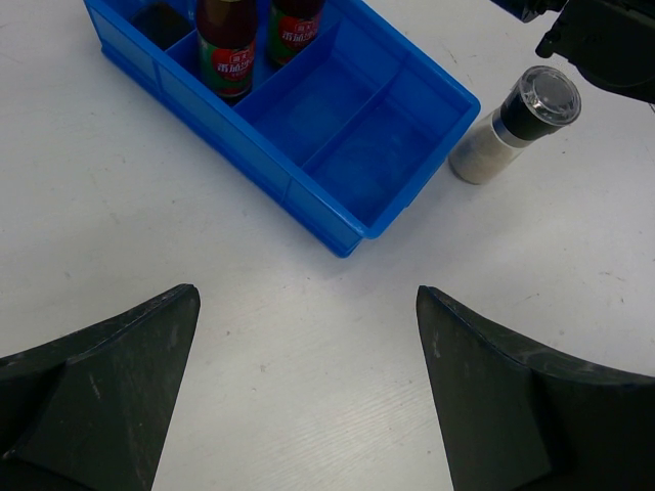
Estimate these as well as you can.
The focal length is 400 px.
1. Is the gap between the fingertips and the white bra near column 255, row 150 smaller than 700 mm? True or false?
No white bra in this image
